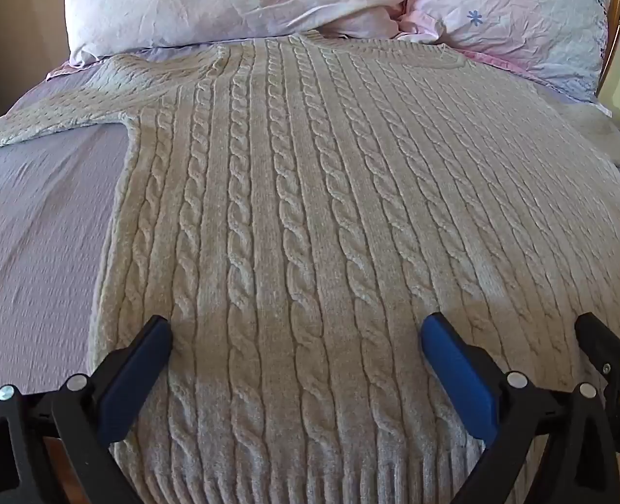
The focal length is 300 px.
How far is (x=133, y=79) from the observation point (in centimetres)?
22.7

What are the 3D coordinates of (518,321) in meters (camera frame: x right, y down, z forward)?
(0.098, 0.034, 0.113)

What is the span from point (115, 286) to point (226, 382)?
0.067m

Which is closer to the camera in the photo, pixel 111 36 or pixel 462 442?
pixel 462 442

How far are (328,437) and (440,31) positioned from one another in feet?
1.506

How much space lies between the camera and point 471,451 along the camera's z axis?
8.4cm

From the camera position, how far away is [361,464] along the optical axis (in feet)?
0.278

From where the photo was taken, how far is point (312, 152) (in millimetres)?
171

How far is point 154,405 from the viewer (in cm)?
9.2

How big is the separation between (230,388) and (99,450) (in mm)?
60

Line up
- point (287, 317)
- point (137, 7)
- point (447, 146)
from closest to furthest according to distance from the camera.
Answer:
point (287, 317)
point (447, 146)
point (137, 7)

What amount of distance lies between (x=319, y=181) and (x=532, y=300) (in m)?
0.130

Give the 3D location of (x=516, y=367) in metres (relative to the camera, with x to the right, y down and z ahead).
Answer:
(0.091, 0.052, 0.101)

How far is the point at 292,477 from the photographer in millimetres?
82

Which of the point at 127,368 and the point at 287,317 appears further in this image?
the point at 287,317

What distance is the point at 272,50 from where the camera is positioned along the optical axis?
0.269 meters

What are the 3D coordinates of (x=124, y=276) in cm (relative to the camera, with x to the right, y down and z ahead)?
(-8.5, 1.2, 11.8)

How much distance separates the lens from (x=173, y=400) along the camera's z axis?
0.309ft

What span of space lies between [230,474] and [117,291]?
0.295 feet

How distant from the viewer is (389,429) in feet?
0.302

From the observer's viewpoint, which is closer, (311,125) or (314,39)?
(311,125)

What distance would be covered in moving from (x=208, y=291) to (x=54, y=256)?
11.1cm

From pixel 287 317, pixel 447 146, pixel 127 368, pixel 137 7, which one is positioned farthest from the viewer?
pixel 137 7
